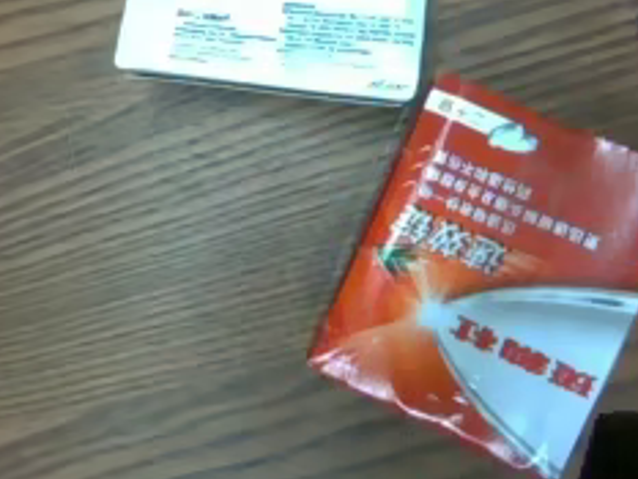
In the real scene, the point at (483, 168) and the point at (203, 398) are separated by eleven centimetres, point to point.
The camera sees the point at (203, 398) at a depth of twenty-eight centimetres.
The distance from the point at (477, 187) to the point at (203, 269) is nine centimetres.
